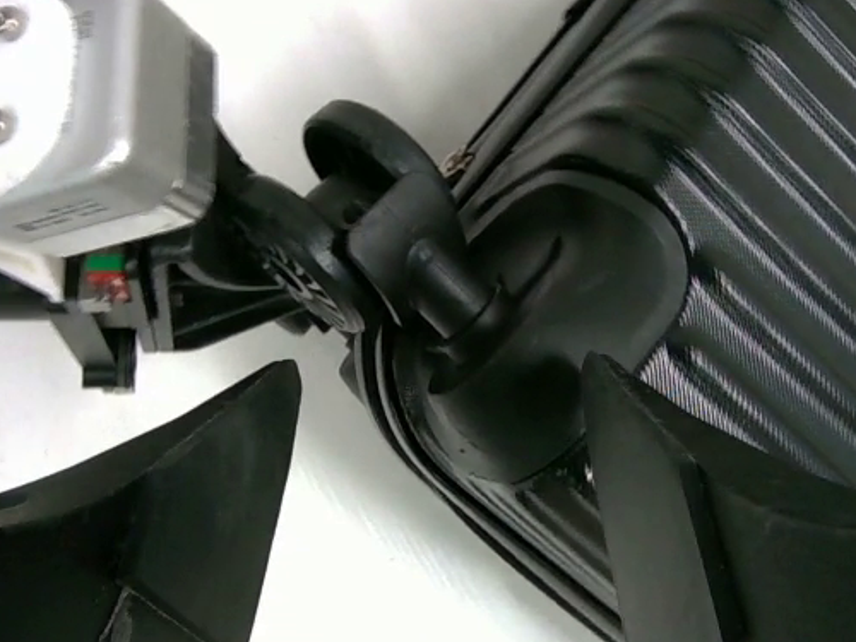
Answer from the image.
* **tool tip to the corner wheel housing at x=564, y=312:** 5.1 centimetres
